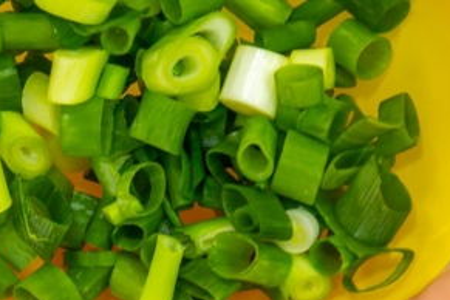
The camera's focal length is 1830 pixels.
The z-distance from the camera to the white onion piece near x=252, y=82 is 16.2 in.
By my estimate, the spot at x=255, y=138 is 16.1 in from the camera.
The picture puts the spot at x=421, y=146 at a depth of 16.3 in.
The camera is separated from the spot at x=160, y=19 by 16.5 in.
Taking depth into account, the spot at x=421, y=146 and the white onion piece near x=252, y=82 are 1.6 in apart.
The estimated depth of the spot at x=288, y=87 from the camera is 15.9 in.
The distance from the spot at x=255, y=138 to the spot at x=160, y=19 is 1.5 in.
